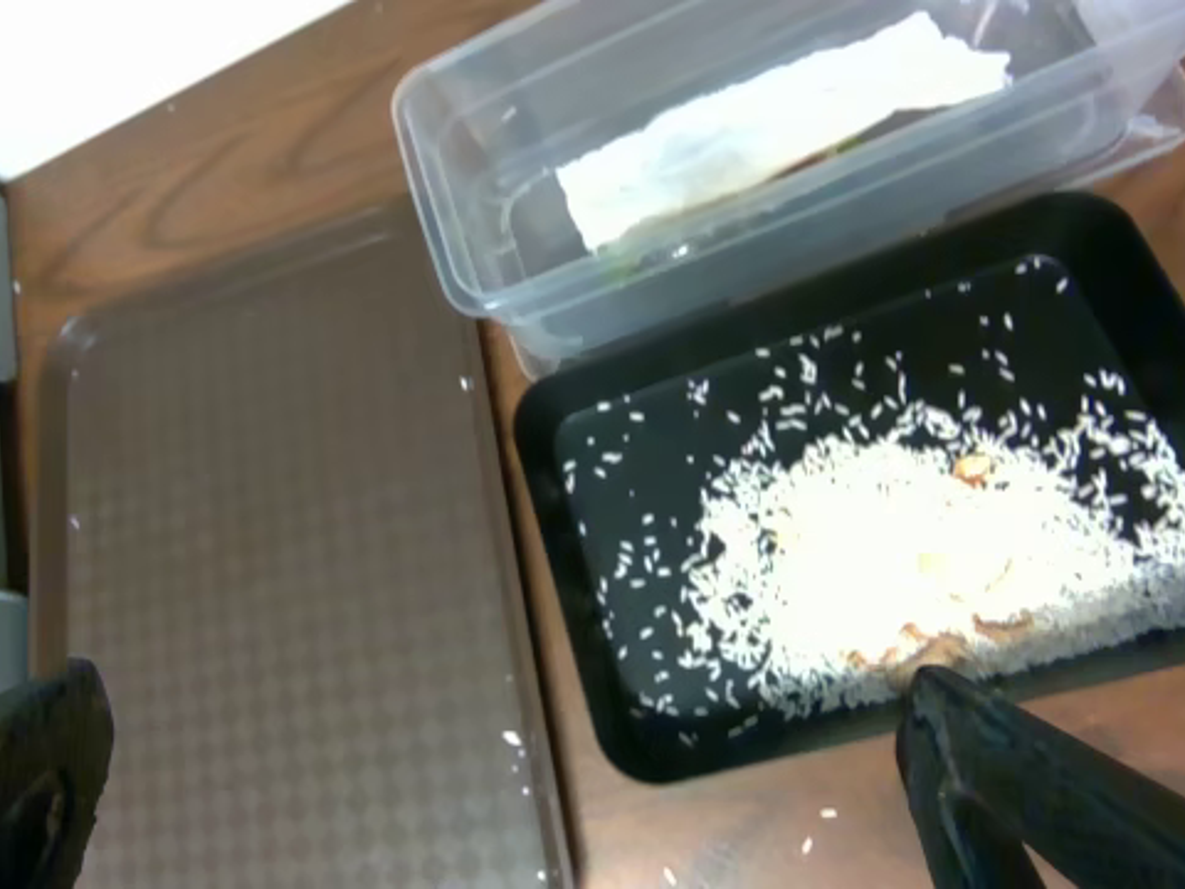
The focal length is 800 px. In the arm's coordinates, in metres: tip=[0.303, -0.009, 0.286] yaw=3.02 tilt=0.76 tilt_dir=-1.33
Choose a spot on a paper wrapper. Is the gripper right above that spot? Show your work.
Paper wrapper: at (773, 124)
Where the gripper would land: (703, 687)
Offset right in the picture ≈ 0.052 m
Offset up in the picture ≈ 0.269 m
Picture right, in the arm's axes = (cos(yaw), sin(yaw)) = (cos(3.02), sin(3.02)) = (-0.993, 0.121)
Picture up, in the arm's axes = (-sin(yaw), cos(yaw)) = (-0.121, -0.993)
Move = offset right × picture right + offset up × picture up = 0.052 × (-0.993, 0.121) + 0.269 × (-0.121, -0.993) = (-0.084, -0.261) m
Goal = tip + move = (0.303, -0.009) + (-0.084, -0.261) = (0.219, -0.270) m
Distance to move = √((-0.084)² + (-0.261)²) = 0.274 m
Lined up (within 0.02 m)? 0.274 ≥ 0.02, so no
